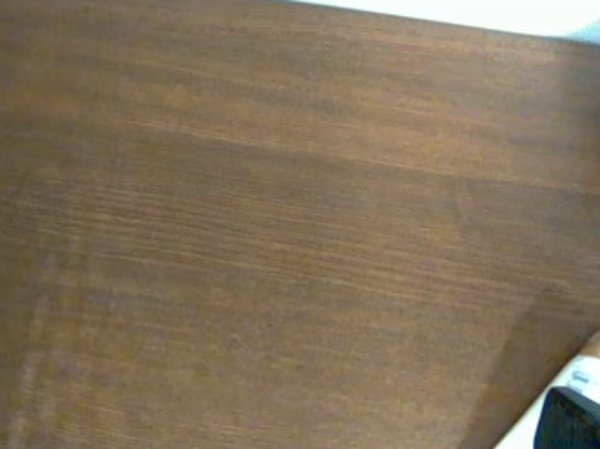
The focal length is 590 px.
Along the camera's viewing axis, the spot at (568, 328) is 439 mm out.
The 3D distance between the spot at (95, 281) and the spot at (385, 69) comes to 292 mm.
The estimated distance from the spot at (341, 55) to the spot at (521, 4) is 155 mm.
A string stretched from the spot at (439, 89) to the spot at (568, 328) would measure 212 mm.
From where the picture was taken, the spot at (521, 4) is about 505 mm away.
